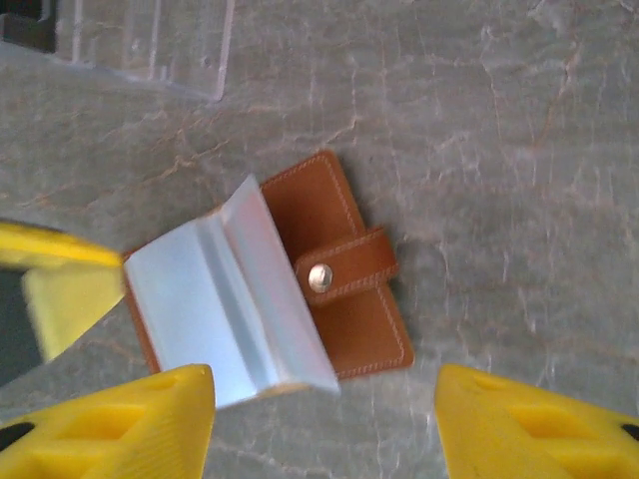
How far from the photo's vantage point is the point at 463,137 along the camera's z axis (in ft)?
0.542

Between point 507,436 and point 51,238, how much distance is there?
20.6 cm

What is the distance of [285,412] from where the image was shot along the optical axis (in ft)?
0.691

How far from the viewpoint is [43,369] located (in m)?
0.285

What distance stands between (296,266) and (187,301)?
0.083 meters

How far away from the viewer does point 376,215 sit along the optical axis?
182 mm

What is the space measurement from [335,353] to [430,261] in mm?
62

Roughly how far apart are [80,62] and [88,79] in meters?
0.012

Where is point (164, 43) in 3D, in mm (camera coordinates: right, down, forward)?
(-90, -109, 218)

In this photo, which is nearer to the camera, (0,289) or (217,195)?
(0,289)

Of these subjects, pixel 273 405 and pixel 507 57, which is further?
pixel 273 405

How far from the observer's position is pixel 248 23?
0.198 meters

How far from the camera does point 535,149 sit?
0.156 metres

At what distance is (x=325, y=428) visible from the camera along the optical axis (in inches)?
7.95

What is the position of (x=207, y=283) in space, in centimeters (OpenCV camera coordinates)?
(-6.1, 2.5, 20.3)

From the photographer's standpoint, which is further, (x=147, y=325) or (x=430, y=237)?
(x=147, y=325)

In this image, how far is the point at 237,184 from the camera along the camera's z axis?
20.9 cm

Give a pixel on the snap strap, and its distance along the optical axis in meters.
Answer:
(344, 267), 0.159 meters
